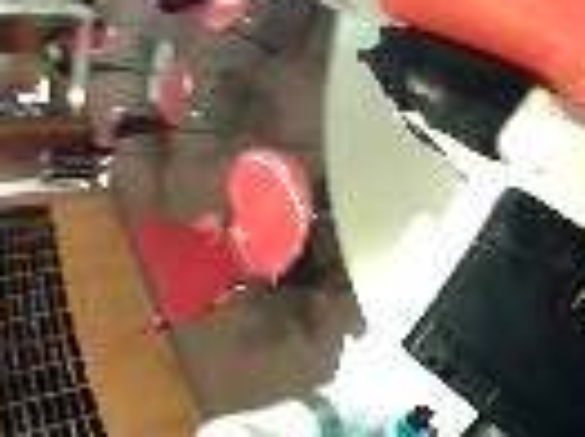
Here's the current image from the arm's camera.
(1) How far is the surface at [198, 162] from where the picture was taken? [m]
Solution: 2.46 m.
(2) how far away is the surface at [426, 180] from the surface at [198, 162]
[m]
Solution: 2.23 m.
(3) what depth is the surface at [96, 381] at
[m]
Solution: 2.46 m.
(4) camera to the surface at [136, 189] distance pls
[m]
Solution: 3.48 m.
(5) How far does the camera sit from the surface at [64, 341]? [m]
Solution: 2.62 m.
